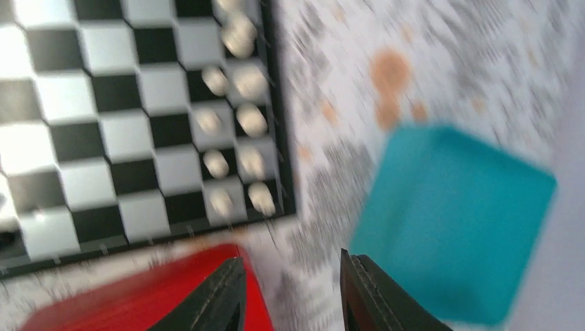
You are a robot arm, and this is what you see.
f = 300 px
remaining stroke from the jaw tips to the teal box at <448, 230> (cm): 21.4
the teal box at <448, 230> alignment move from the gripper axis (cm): 17.3 to the right, then 14.3 down
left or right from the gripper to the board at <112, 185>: left
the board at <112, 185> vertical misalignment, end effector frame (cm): 3.6 down
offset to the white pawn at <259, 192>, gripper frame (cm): 3.6 to the left, then 5.8 down, then 15.0 forward
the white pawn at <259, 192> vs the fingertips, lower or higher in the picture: higher
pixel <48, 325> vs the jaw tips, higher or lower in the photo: lower
